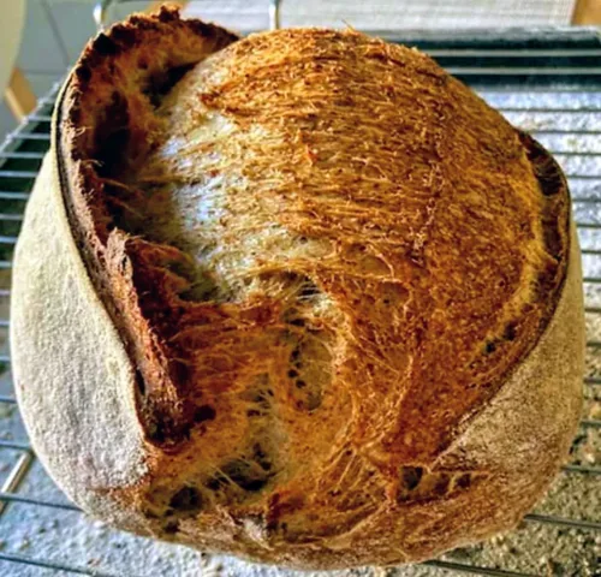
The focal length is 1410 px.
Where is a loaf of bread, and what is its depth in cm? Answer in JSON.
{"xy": [296, 297], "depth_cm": 50.7}
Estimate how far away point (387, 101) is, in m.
0.55
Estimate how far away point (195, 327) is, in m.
0.50
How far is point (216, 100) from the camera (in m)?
0.56
